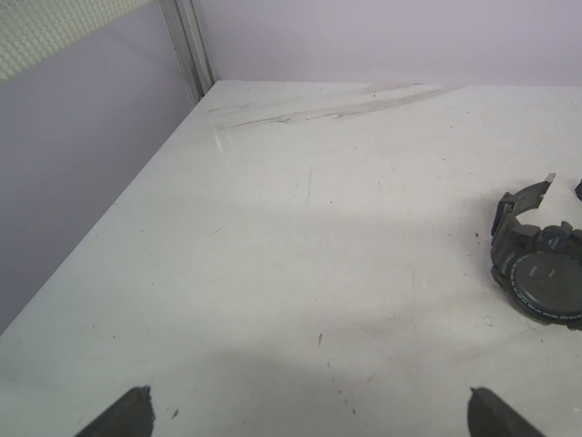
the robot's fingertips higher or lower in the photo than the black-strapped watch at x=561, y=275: lower
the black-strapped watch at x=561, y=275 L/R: right
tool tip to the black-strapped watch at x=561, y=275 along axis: 6.9 cm
